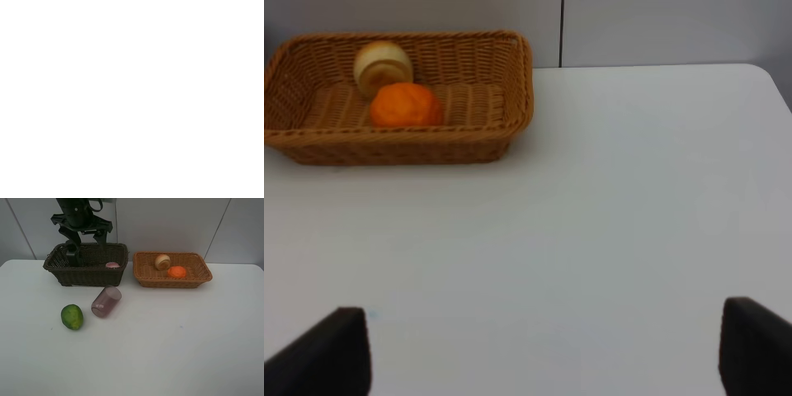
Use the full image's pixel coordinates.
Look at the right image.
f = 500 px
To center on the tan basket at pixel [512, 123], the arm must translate left.
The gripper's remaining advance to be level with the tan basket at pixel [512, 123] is 38.0 centimetres.
